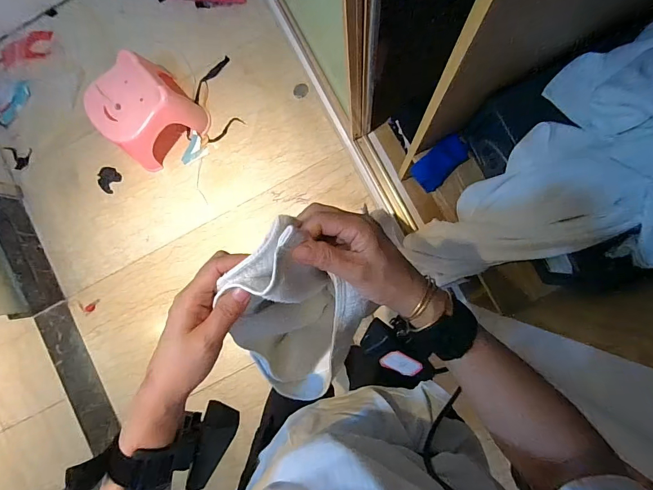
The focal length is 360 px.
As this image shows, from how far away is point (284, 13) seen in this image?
4.060ft

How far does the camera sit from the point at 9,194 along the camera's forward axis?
1.441 meters

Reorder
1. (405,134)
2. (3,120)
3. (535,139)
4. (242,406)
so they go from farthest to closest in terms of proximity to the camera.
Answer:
1. (3,120)
2. (242,406)
3. (405,134)
4. (535,139)

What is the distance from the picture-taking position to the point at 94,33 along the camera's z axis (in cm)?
150.0

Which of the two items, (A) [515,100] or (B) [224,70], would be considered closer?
(A) [515,100]

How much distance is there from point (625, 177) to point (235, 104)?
4.201 feet

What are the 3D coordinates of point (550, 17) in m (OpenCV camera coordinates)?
(0.420, -0.425, 0.664)

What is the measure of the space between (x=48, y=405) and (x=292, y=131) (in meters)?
1.586

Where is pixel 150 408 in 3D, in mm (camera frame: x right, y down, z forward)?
(-129, 120, 260)

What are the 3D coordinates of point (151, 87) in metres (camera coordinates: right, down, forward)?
(-0.590, -0.533, 1.200)

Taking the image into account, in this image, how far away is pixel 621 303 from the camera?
64.5 centimetres

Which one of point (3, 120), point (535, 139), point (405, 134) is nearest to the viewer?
point (535, 139)

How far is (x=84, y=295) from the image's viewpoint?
142.8cm

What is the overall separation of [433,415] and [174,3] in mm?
1758

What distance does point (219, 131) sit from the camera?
4.632ft

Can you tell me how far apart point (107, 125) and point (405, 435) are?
53.22 inches

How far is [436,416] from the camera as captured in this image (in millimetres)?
401

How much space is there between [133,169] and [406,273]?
1.485 meters

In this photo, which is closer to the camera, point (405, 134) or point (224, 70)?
point (405, 134)

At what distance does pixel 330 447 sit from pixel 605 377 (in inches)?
14.54

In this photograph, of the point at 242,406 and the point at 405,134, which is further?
the point at 242,406

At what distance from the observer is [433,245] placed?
3.018ft

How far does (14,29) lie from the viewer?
1526 mm
